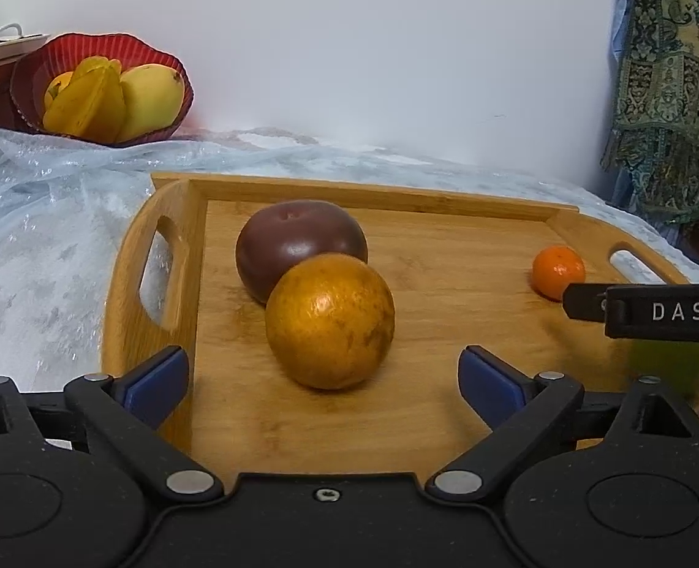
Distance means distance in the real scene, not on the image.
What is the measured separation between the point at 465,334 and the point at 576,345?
74 mm

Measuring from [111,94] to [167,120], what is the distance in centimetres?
7.6

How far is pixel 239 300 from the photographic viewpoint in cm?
23.1

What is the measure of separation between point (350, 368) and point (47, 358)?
0.14 m

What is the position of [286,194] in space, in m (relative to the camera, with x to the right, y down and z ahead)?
(-0.047, -0.066, 0.333)

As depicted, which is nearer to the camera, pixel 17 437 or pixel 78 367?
pixel 17 437

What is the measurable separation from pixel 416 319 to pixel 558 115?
0.65 meters

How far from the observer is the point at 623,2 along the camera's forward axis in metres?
0.58

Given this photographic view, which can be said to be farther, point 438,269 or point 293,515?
point 438,269

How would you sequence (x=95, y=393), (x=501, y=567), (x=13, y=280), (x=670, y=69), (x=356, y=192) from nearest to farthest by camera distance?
(x=501, y=567) < (x=95, y=393) < (x=13, y=280) < (x=356, y=192) < (x=670, y=69)

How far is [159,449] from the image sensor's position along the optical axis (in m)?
0.07

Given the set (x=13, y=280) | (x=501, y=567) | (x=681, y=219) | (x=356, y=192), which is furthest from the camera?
(x=681, y=219)

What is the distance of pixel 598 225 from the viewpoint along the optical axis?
1.181 ft

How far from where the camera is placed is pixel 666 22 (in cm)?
56.6

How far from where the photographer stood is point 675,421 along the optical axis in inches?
2.94

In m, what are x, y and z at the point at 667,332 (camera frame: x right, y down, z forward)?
(0.129, 0.023, 0.152)

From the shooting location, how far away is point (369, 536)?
0.05 metres

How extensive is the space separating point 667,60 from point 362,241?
0.72m

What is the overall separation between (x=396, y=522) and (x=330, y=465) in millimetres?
111

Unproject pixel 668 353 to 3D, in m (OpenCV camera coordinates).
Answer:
(0.162, 0.040, 0.189)

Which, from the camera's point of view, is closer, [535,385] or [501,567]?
[501,567]

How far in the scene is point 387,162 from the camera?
54.1 centimetres

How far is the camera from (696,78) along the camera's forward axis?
549mm
